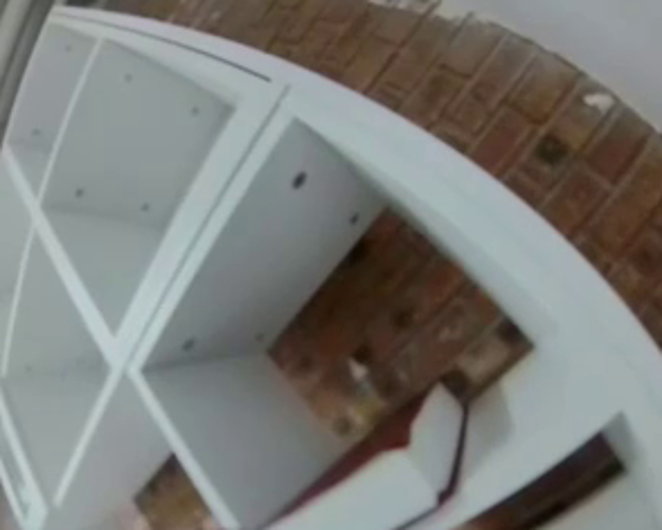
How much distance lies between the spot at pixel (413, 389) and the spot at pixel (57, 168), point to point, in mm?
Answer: 593 mm
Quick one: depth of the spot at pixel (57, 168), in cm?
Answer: 38.9 cm
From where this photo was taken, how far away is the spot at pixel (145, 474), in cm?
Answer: 52.9 cm
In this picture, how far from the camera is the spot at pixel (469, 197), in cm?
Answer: 17.9 cm
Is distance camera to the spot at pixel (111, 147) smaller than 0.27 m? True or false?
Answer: false
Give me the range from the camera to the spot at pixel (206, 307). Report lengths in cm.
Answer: 28.8 cm
